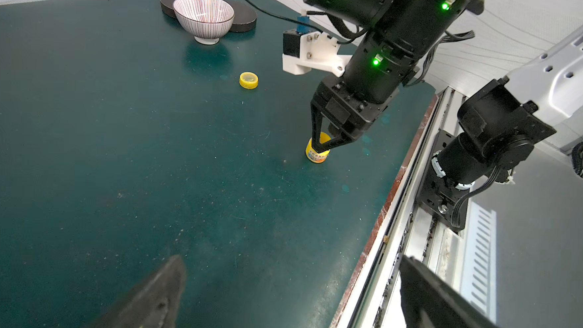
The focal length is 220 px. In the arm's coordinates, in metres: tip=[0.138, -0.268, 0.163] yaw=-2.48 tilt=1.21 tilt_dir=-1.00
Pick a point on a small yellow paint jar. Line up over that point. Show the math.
Small yellow paint jar: pixel (317, 157)
Where the gripper would land: (257, 317)
Gap right in the image ≈ 0.068 m
Gap up in the image ≈ 0.177 m
Image right, in the arm's axes = (cos(yaw), sin(yaw)) = (cos(-2.48), sin(-2.48)) = (-0.789, -0.614)
Image up, in the arm's axes = (-sin(yaw), cos(yaw)) = (0.614, -0.789)
Move = gap right × image right + gap up × image up = 0.068 × (-0.789, -0.614) + 0.177 × (0.614, -0.789) = (0.055, -0.181) m
Target = tip + move = (0.138, -0.268) + (0.055, -0.181) = (0.193, -0.449) m
Length of the move = √(0.055² + (-0.181)²) = 0.189 m
Lined up before the move (within 0.02 m)? 0.189 ≥ 0.02, so no
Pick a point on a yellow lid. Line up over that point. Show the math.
Yellow lid: pixel (249, 80)
Where the gripper would land: (257, 317)
Gap right in the image ≈ -0.049 m
Gap up in the image ≈ 0.322 m
Image right, in the arm's axes = (cos(yaw), sin(yaw)) = (cos(-2.48), sin(-2.48)) = (-0.789, -0.614)
Image up, in the arm's axes = (-sin(yaw), cos(yaw)) = (0.614, -0.789)
Move = gap right × image right + gap up × image up = -0.049 × (-0.789, -0.614) + 0.322 × (0.614, -0.789) = (0.236, -0.224) m
Target = tip + move = (0.138, -0.268) + (0.236, -0.224) = (0.374, -0.492) m
Length of the move = √(0.236² + (-0.224)²) = 0.325 m
Lined up before the move (within 0.02 m)? 0.325 ≥ 0.02, so no
